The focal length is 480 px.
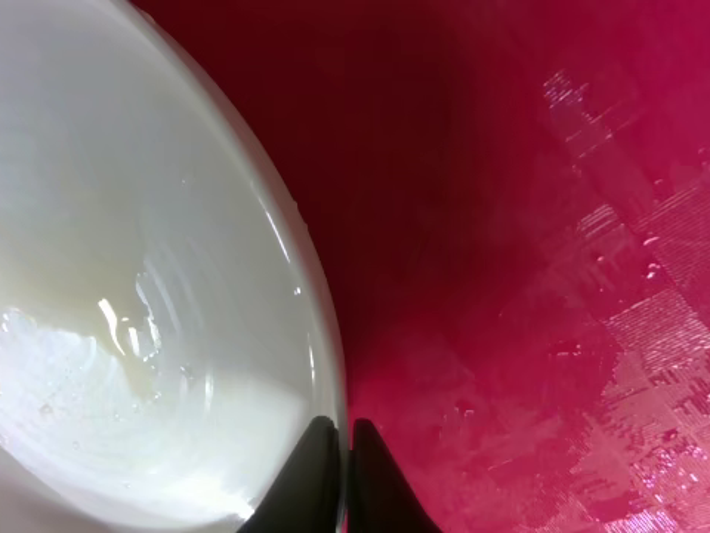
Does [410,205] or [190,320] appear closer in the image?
[410,205]

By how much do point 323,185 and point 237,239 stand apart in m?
0.024

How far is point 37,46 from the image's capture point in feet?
0.330

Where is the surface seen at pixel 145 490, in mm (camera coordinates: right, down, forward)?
(-65, 70, 146)

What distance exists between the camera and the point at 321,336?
0.341 feet

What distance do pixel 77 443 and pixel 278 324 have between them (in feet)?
0.308

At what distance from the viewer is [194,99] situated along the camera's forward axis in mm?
94

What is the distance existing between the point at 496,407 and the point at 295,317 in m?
0.045

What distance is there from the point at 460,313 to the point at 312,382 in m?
0.038

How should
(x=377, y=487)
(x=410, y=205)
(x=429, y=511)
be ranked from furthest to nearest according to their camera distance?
(x=429, y=511)
(x=410, y=205)
(x=377, y=487)

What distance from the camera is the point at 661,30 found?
67 mm

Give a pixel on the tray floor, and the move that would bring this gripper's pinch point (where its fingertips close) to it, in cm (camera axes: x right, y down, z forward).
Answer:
(582, 222), offset (4.0, -4.2, -1.6)

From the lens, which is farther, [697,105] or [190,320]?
[190,320]

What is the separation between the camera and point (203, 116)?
9.5 cm

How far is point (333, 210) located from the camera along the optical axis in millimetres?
93

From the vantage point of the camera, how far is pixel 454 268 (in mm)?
89

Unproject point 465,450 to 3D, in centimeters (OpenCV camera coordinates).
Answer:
(2.3, 3.9, 10.3)

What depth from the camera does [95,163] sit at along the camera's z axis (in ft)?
0.355
